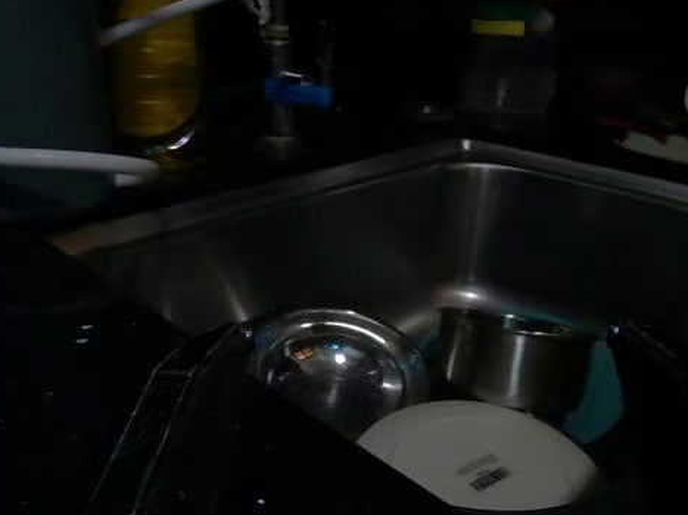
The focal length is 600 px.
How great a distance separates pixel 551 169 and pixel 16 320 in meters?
0.551

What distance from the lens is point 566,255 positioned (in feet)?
2.145

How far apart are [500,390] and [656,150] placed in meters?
0.334

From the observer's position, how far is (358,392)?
529 mm

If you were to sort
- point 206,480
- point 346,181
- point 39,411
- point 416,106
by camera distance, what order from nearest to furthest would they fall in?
point 206,480
point 39,411
point 346,181
point 416,106

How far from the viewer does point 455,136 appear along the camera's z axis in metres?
0.718

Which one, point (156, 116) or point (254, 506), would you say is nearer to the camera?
point (254, 506)

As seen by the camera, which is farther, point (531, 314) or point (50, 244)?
point (531, 314)

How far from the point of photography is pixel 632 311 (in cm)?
61.7

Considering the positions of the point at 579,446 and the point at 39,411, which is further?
the point at 579,446

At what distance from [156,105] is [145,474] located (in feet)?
1.572

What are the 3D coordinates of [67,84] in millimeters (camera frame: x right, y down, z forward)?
(-170, -107, 384)

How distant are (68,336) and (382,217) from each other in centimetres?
38.7

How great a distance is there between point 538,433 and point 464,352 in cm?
9.4

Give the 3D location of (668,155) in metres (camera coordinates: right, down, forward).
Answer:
(0.344, -0.109, 0.615)

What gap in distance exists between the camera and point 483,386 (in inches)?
19.76

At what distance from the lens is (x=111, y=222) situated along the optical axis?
0.437 m

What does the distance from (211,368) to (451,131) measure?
672 millimetres

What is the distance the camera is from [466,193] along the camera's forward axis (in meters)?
0.677

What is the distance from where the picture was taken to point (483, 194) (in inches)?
26.75

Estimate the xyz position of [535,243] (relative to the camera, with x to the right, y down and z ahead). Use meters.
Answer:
(0.218, -0.017, 0.672)

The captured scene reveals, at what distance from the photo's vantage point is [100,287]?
1.050 feet

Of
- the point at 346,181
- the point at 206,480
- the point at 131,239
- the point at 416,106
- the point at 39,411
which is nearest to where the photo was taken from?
the point at 206,480
